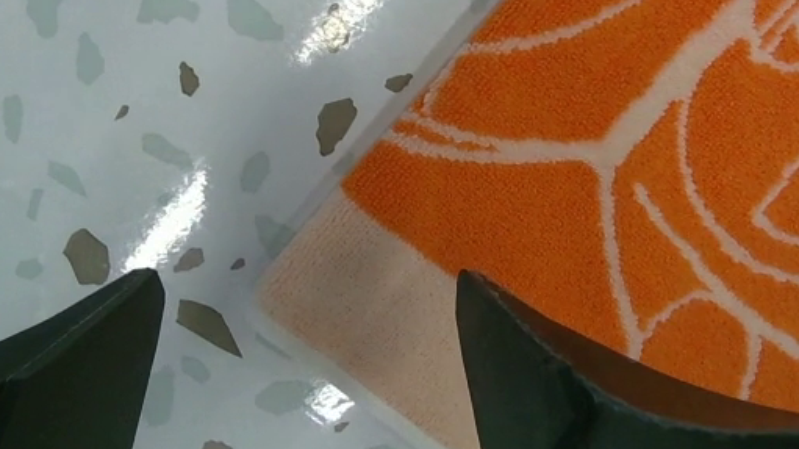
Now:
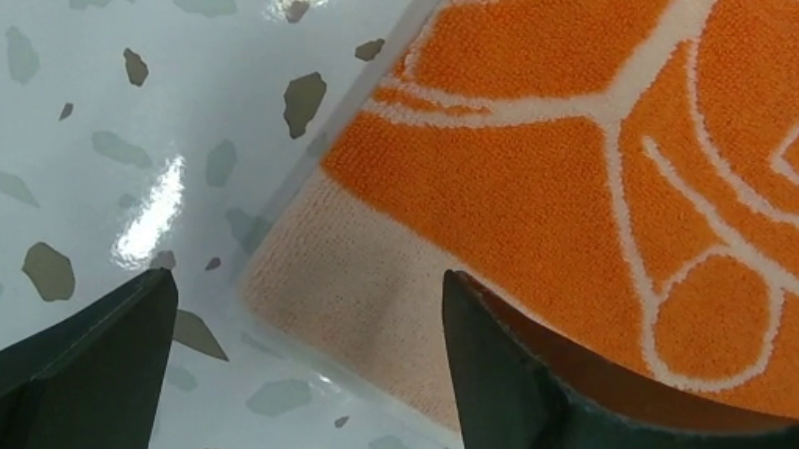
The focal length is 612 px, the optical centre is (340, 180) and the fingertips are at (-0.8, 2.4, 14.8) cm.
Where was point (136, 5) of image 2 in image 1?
[196, 24]
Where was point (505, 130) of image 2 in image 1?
[510, 167]
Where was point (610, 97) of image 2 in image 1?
[606, 145]
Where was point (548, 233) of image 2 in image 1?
[543, 266]
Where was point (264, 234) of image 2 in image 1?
[287, 241]
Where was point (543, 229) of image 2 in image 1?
[539, 261]
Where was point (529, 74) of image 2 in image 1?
[534, 118]
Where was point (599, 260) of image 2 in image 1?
[589, 294]
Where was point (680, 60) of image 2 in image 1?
[672, 117]
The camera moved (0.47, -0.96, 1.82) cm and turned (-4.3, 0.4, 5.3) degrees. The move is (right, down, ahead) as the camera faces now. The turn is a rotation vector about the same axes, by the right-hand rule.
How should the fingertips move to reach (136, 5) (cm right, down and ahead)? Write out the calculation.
In image 1: (196, 24)
Lens distortion: small
Without the rotation = (196, 24) rotated by (4.3, -0.4, -5.3) degrees = (172, -12)
Shift in x = 172 - 136 = 36 px
Pixels from centre = 172 - 340 = -168 px
Depth = (focal length · move right - pixels from centre · move ahead) / shift = (612 · 0.47 - (-168) · 1.82) / 36 = (287.64 - (-305.76)) / 36 = 593.4 / 36 = 16.5 cm
Right of the camera = (x - centre x) · depth / focal length = (136 - 340) · 16.5 / 612 = -5.5 cm
Down from the camera = (y - centre y) · depth / focal length = (5 - 180) · 16.5 / 612 = -4.7 cm
From the fingertips = (right, down, depth) - fingertips = (-5.5, -4.7, 16.5) - (-0.8, 2.4, 14.8) = (-4.7, -7.1, 1.7) cm
Would closing now pinch that exact spot? no
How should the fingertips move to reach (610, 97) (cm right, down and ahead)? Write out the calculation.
In image 1: (606, 145)
Lens distortion: small
Without the rotation = (606, 145) rotated by (4.3, -0.4, -5.3) degrees = (597, 74)
Shift in y = 74 - 97 = -23 px
Pixels from centre = 74 - 180 = -106 px
Depth = (focal length · move down - pixels from centre · move ahead) / shift = (612 · (-0.96) - (-106) · 1.82) / (-23) = (-587.52 - (-192.92)) / (-23) = -394.6 / (-23) = 17.2 cm
Right of the camera = (x - centre x) · depth / focal length = (610 - 340) · 17.2 / 612 = 7.6 cm
Down from the camera = (y - centre y) · depth / focal length = (97 - 180) · 17.2 / 612 = -2.3 cm
From the fingertips = (right, down, depth) - fingertips = (7.6, -2.3, 17.2) - (-0.8, 2.4, 14.8) = (8.4, -4.7, 2.4) cm
Would closing now pinch that exact spot? no
